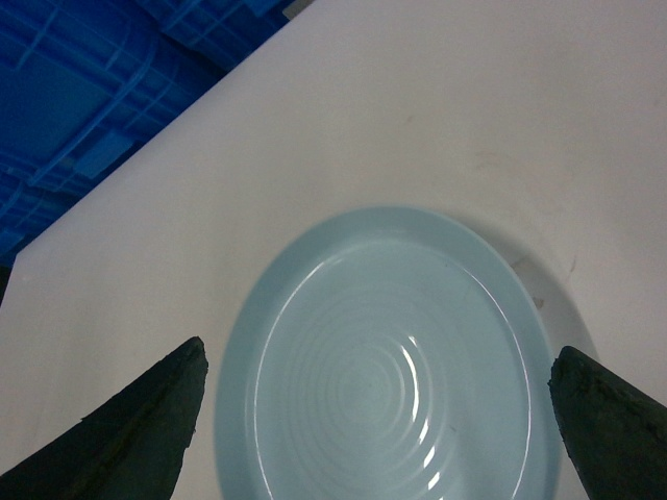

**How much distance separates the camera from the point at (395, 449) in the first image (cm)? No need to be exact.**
Close to 19 cm.

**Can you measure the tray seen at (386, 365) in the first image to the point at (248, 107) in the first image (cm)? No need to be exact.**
27 cm or so.

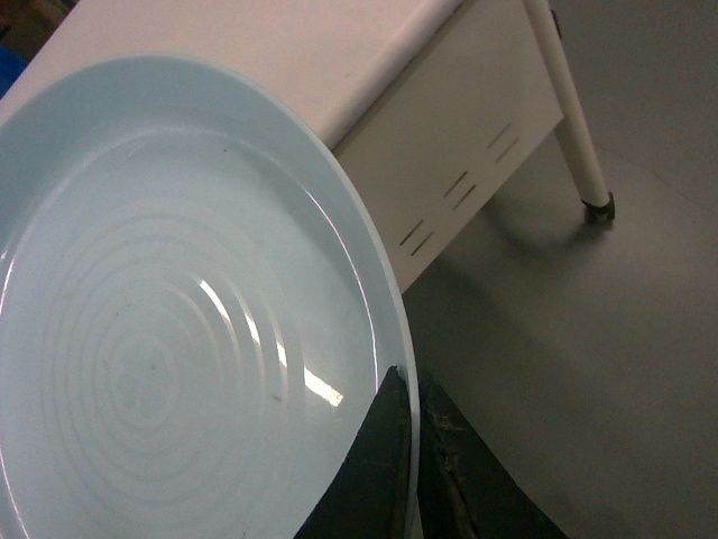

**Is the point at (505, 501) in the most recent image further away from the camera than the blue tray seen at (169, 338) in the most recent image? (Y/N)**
N

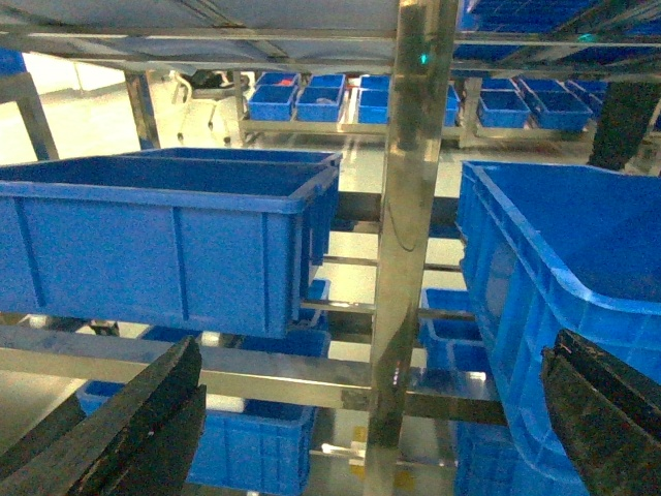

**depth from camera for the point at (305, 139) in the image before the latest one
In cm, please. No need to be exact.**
Somewhere near 10 cm.

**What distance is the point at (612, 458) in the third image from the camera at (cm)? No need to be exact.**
The depth is 8 cm.

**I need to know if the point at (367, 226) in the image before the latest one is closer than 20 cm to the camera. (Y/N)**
Y

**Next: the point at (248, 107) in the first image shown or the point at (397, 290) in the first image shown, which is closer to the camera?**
Pretty sure it's the point at (397, 290) in the first image shown.

